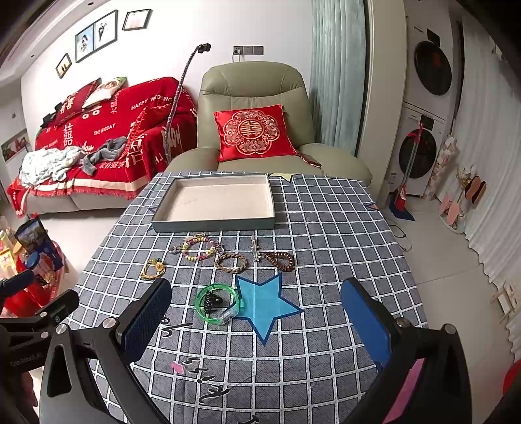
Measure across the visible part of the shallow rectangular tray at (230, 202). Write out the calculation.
Actual size ≈ 29.9 cm
Edge pixels: (158, 205), (272, 201)
Apparent size = √((272 - 158)² + (205 - 201)²) = 114 px
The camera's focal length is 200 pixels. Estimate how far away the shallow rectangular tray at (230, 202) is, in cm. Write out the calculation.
Distance from the camera = focal length · actual size / apparent size = 200 · 29.9 / 114 = 52.5 cm
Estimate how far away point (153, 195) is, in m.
0.565
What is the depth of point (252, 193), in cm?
55.3
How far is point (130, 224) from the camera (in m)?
0.465
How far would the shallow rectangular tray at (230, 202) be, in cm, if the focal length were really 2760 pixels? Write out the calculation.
Distance from the camera = focal length · actual size / apparent size = 2760 · 29.9 / 114 = 723.9 cm
